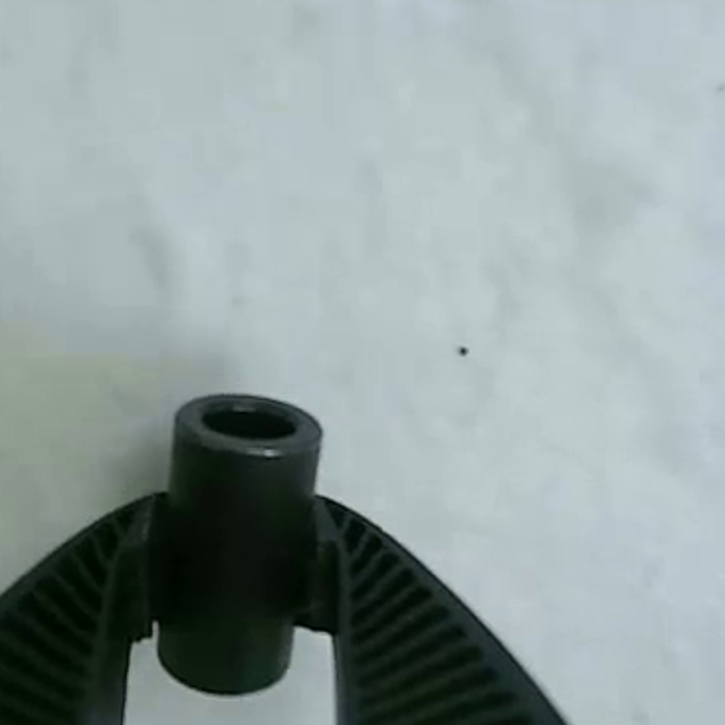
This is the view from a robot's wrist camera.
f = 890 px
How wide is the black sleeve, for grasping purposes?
2.0 cm
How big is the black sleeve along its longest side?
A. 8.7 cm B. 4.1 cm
B
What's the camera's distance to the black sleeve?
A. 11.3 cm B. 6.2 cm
A
